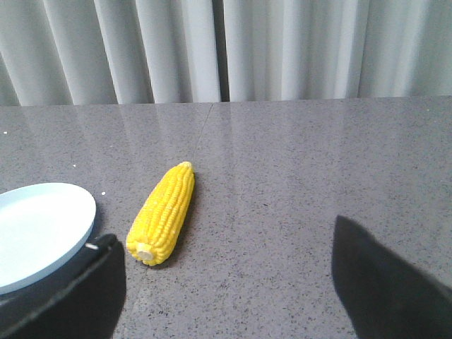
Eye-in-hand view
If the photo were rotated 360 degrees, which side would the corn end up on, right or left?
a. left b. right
a

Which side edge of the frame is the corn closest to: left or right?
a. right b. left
b

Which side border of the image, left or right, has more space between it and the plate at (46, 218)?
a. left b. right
b

